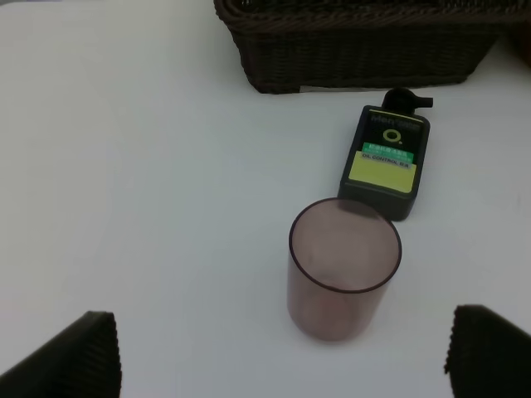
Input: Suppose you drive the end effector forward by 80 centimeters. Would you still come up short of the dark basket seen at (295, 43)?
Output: no
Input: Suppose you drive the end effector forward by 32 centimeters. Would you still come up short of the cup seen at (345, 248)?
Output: no
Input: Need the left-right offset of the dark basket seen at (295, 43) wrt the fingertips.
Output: 2.3 centimeters right
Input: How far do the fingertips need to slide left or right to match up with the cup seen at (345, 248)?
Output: 5.2 centimeters right
